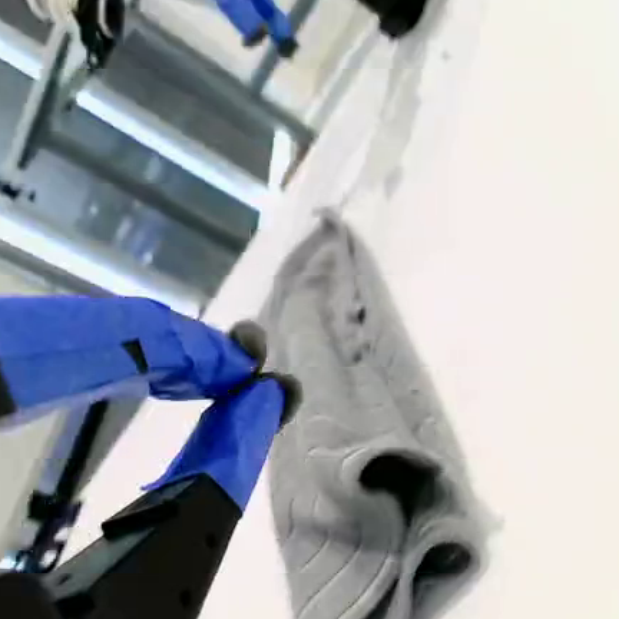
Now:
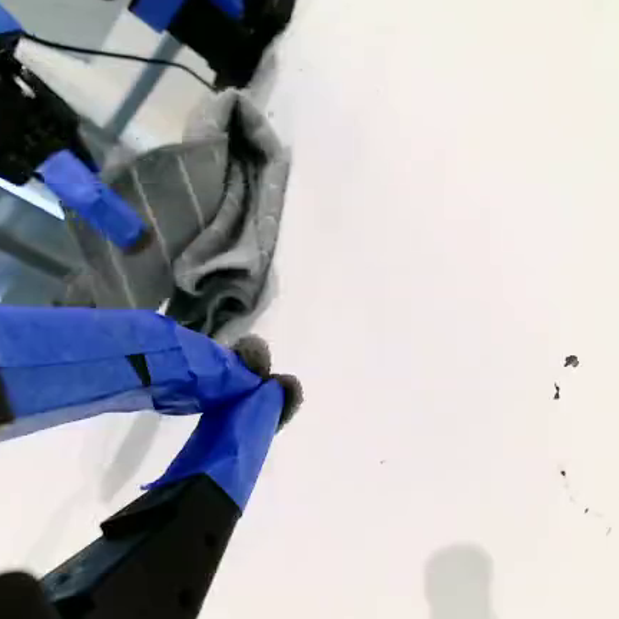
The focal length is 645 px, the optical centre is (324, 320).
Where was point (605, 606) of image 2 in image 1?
out of view
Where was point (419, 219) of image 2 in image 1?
[618, 143]
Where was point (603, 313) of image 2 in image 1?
out of view
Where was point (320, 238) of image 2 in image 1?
[489, 168]
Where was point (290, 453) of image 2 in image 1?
[474, 396]
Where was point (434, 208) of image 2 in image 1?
out of view
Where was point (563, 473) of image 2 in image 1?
out of view
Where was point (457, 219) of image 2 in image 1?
out of view
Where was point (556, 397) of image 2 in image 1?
out of view
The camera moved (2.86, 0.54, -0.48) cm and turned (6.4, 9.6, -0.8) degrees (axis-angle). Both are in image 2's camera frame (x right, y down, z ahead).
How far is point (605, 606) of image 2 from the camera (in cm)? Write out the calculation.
Same point in image 1: out of view, so can't triangulate
Depth by eye ≈ 13.4 cm
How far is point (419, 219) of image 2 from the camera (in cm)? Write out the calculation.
Same point in image 1: (618, 143)
Lens distortion: small
Corrected for the turn = (618, 143) rotated by (-6.4, -9.6, 0.8) degrees = (492, 230)
Shift in x = 492 - 419 = 73 px
Pixels from centre = 492 - 324 = 168 px
Depth = (focal length × move right - pixels from centre × move ahead) / shift = (645 × 2.86 - 168 × (-0.48)) / 73 = (1844.7 - (-80.64)) / 73 = 1925.34 / 73 = 26.4 cm
